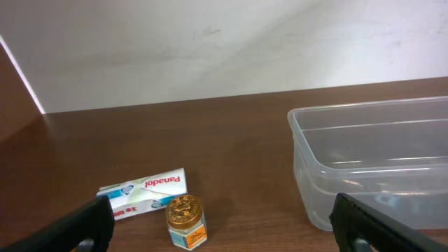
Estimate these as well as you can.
1. To get the small gold-lidded jar over to the container at pixel (371, 145), would it have to go right or left in the image?
Right.
2. Down or up — which way should the gripper shift in the frame to approach the small gold-lidded jar?
Down.
3. Assuming the small gold-lidded jar stays put, should the container at pixel (371, 145) be carried down or up in the picture to reach it?
Down.
